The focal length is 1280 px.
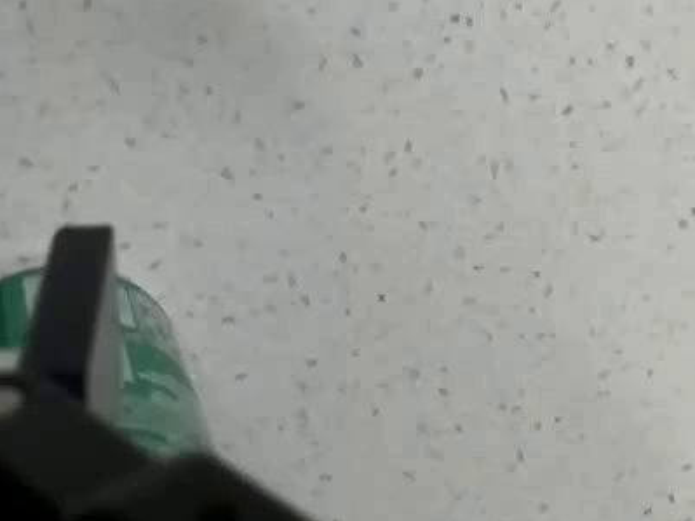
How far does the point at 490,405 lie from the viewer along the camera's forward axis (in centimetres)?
33.9

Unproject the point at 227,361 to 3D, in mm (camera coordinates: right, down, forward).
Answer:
(-29, 24, 308)

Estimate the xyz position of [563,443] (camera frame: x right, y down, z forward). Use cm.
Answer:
(5.6, 4.8, 35.2)

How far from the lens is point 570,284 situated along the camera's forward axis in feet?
1.075

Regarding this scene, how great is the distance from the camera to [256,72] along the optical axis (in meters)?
0.276

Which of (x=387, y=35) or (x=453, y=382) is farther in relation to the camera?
(x=453, y=382)

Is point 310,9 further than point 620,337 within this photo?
No

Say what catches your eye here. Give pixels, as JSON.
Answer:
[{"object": "can", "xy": [159, 382]}]

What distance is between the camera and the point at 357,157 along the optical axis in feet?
0.962

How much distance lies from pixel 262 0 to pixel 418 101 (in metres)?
0.045

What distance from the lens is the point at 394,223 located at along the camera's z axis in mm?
304

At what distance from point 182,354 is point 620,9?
0.129 meters

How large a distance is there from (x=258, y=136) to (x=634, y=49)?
0.091 metres

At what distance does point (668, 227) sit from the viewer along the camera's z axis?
0.328 metres

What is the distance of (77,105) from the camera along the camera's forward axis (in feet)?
0.876

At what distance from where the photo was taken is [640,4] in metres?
0.298

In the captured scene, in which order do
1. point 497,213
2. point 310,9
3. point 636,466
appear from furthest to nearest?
point 636,466 → point 497,213 → point 310,9

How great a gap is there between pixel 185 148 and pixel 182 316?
42 mm
